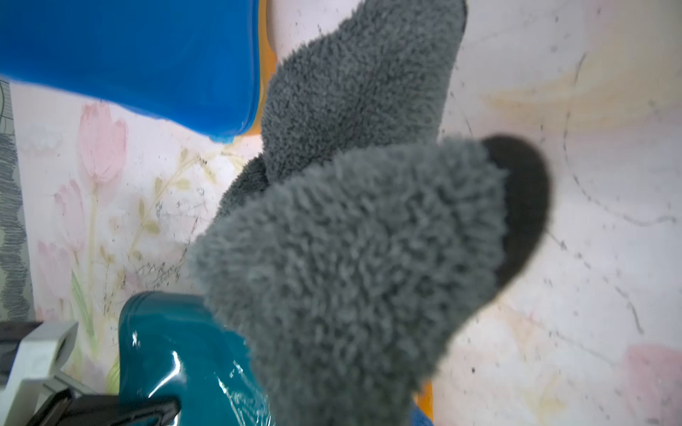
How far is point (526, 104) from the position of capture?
6.51 inches

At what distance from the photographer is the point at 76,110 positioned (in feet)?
1.134

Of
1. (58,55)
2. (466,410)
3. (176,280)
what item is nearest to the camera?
(58,55)

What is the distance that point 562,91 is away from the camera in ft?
0.519

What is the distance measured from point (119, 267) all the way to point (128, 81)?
0.326m

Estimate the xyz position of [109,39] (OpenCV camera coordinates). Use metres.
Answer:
(-0.106, -0.074, 0.111)

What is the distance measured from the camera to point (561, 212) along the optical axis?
164mm

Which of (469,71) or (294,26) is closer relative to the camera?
(469,71)

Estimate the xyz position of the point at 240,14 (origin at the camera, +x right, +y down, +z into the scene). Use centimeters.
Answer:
(-7.2, -13.5, 17.6)

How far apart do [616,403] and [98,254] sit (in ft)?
1.907

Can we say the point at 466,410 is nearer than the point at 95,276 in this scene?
Yes

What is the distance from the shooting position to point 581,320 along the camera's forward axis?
16.4cm

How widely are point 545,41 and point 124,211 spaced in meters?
0.471

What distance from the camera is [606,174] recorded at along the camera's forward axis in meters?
0.154

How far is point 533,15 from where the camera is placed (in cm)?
16.0

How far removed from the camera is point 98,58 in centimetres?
10.9

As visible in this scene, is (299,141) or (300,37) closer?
(299,141)

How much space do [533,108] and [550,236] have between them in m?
0.084

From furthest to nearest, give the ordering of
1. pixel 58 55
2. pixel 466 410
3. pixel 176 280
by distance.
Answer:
pixel 176 280, pixel 466 410, pixel 58 55

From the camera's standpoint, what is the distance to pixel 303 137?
65 millimetres

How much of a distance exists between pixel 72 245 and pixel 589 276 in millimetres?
629

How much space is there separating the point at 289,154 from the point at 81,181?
0.469m

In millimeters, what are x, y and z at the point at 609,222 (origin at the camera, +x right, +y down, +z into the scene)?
(177, 7, 155)
